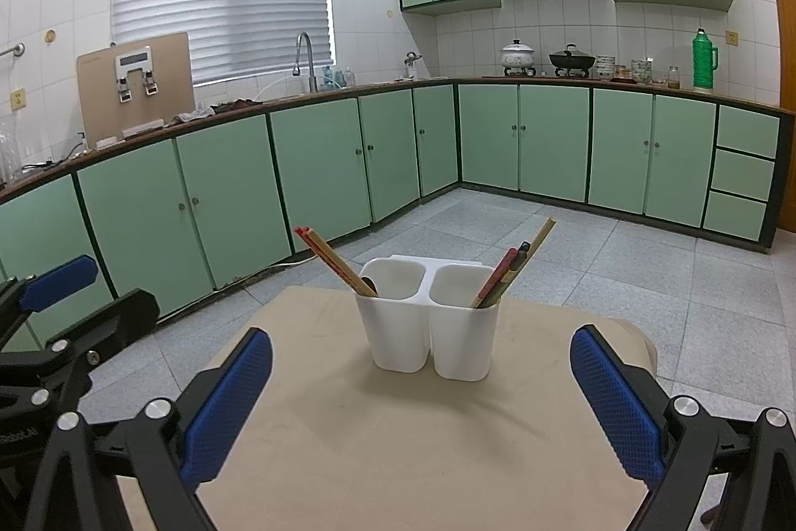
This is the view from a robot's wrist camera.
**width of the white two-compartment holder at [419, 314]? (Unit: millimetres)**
Just about 138 millimetres.

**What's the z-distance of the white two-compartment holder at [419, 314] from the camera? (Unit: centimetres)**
That's 35.5 centimetres.

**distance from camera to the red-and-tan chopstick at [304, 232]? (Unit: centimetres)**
Maybe 30.7 centimetres.

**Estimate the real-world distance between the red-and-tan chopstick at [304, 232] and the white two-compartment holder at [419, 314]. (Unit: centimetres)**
Looks like 13.5 centimetres.

